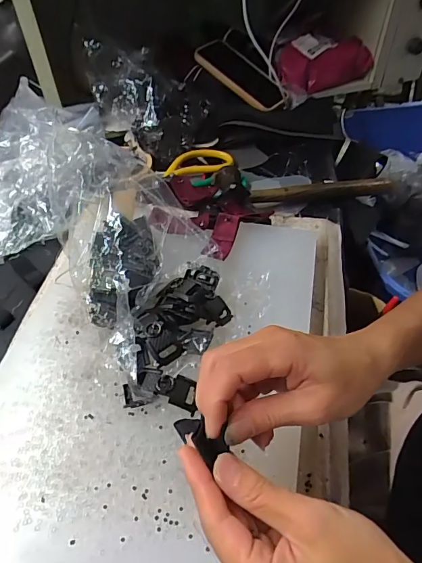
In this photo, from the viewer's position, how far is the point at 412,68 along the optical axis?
2.571 feet

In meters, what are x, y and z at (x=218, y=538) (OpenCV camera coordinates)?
(0.003, 0.126, 0.206)

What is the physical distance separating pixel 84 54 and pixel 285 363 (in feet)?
1.830

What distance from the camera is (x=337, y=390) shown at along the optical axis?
24.7cm

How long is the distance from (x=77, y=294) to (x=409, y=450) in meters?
0.347

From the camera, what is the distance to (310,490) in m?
0.312

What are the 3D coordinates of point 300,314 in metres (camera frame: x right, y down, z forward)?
(0.086, 0.032, 0.401)

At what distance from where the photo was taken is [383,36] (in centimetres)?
70.2

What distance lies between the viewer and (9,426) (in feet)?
1.070

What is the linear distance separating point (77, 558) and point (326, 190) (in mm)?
482

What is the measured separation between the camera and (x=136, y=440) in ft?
1.044

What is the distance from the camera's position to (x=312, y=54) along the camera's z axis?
28.24 inches

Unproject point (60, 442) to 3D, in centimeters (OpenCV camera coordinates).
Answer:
(-11.4, 12.2, 31.8)

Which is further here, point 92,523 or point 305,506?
point 92,523

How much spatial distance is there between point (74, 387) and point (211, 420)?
0.160 m

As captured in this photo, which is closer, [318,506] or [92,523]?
[318,506]

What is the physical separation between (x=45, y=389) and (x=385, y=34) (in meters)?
0.751

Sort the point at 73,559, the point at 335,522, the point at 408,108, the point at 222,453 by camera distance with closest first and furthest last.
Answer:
1. the point at 335,522
2. the point at 222,453
3. the point at 73,559
4. the point at 408,108

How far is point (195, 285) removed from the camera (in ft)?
1.231

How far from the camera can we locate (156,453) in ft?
1.022

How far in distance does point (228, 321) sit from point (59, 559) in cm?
21.5

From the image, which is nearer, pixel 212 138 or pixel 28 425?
pixel 28 425

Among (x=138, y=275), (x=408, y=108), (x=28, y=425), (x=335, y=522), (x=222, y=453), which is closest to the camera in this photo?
(x=335, y=522)
